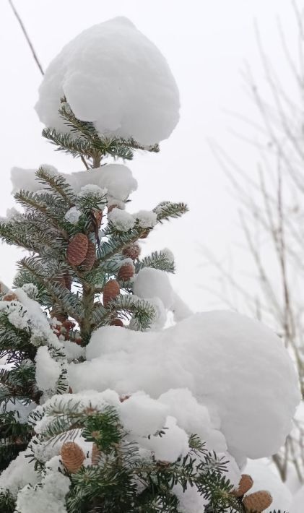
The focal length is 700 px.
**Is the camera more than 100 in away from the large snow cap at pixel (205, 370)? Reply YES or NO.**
NO.

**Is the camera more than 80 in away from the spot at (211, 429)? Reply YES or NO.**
NO.

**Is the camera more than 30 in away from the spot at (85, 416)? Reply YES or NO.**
YES.

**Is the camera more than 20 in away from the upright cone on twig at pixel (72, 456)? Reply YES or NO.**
YES.

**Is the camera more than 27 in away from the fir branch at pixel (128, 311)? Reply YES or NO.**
YES.

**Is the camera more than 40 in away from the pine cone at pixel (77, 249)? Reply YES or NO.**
YES.

